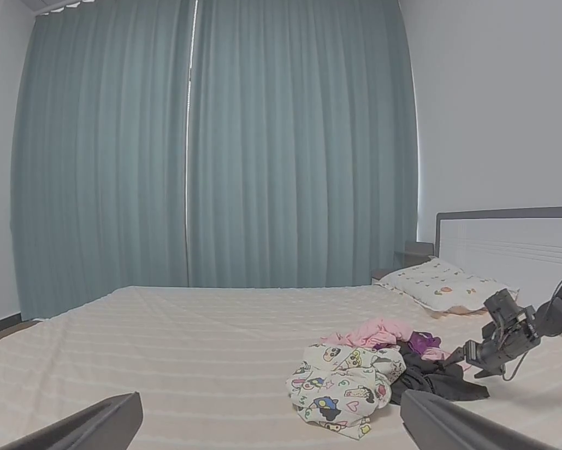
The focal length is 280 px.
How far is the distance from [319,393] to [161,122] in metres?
2.054

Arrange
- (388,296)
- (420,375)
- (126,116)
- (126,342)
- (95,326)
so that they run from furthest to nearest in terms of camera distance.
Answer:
(126,116) > (388,296) > (95,326) > (126,342) > (420,375)

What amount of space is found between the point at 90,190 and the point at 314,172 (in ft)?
5.583

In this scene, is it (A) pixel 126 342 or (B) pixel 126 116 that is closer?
(A) pixel 126 342

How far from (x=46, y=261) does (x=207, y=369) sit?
7.126 ft

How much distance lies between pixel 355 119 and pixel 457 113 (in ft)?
2.396

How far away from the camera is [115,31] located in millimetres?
1919

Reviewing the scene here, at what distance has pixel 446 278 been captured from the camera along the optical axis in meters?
1.282

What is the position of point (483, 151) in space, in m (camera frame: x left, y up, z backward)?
(-1.067, 0.411, -1.315)

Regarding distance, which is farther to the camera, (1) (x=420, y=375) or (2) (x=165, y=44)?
(2) (x=165, y=44)

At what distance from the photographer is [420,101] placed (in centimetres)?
195.6

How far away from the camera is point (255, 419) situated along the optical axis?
45.5 centimetres

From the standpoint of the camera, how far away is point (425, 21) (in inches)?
68.24

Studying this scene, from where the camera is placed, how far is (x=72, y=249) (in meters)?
1.918

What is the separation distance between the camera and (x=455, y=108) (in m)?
1.536

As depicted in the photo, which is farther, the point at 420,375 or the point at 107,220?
the point at 107,220

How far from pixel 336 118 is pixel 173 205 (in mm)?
1324

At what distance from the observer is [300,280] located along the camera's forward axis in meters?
2.008

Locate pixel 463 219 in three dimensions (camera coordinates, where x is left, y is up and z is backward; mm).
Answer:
(-1032, 50, -1452)

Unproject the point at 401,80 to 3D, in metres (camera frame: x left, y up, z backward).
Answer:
(-0.942, 1.144, -2.034)

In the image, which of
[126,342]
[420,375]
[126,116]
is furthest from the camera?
[126,116]

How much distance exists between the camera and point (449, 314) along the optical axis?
3.372 feet

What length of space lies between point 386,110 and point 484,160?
93.7 centimetres
